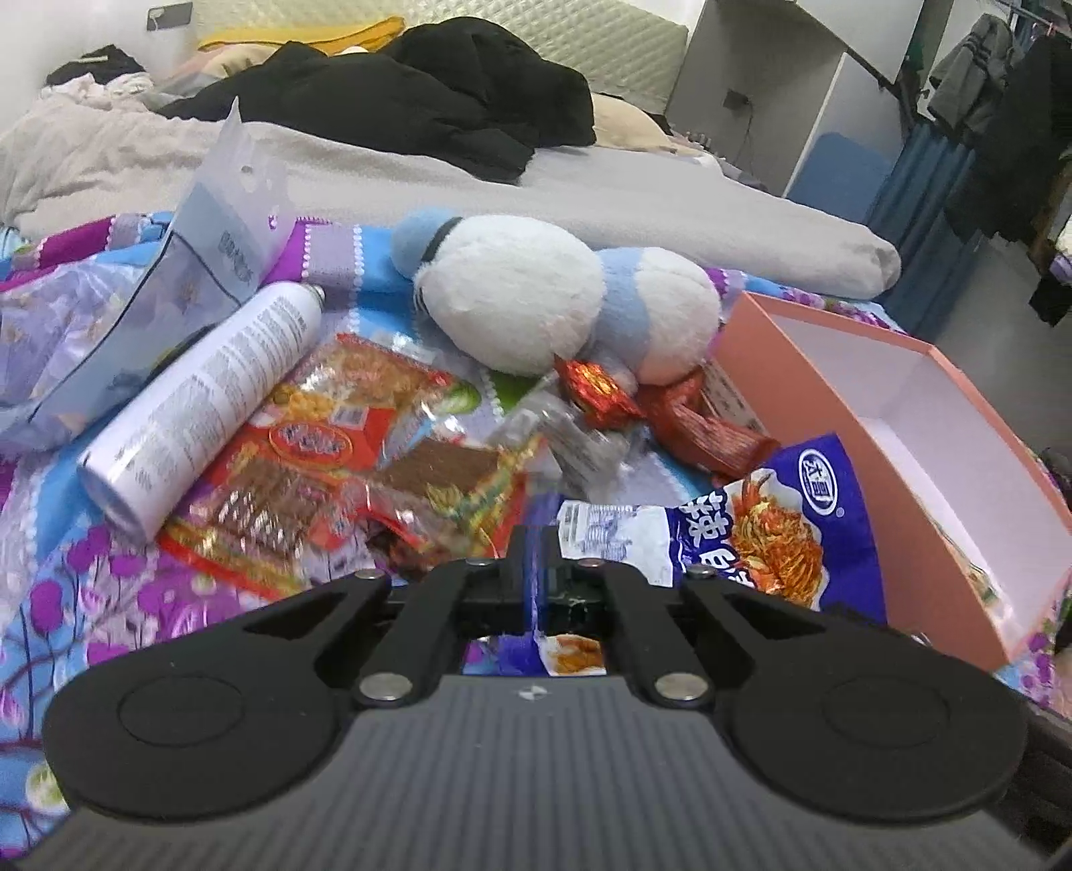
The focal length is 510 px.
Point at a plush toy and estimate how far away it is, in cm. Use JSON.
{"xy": [515, 291], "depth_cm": 32.5}
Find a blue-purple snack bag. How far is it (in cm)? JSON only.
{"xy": [727, 530], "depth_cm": 21.9}
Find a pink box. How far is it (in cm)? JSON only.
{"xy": [921, 437], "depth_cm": 46.4}
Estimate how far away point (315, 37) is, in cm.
105.9
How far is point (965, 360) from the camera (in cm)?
177.2
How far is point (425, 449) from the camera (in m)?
0.284
